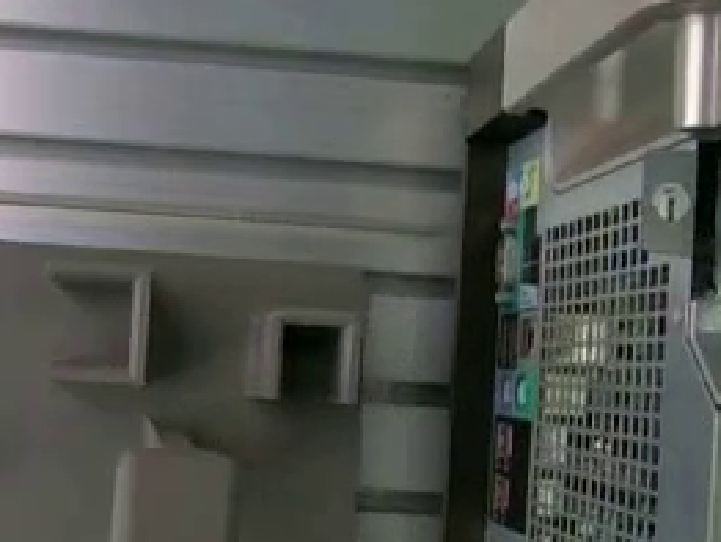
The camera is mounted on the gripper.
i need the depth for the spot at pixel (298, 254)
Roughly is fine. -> 403 millimetres.
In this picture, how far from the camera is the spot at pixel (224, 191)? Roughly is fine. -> 400 millimetres.
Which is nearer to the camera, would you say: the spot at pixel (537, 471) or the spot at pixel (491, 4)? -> The spot at pixel (537, 471).
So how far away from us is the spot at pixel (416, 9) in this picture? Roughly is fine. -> 419 millimetres.
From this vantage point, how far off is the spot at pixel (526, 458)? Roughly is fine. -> 358 millimetres.
